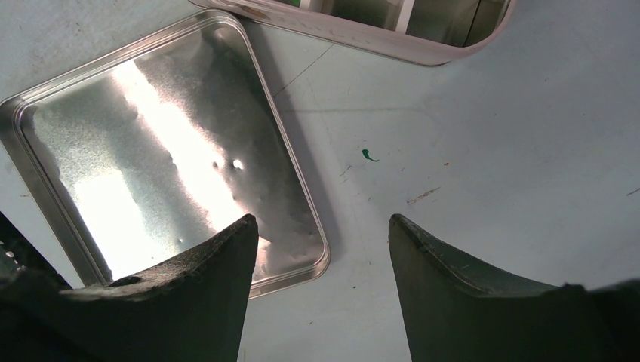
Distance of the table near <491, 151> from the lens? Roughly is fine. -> 8 inches
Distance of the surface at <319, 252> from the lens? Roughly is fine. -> 9 inches
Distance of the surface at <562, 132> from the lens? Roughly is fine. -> 8 inches
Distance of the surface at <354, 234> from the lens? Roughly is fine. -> 9 inches
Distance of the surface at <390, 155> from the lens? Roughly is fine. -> 8 inches
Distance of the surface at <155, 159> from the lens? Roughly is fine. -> 9 inches
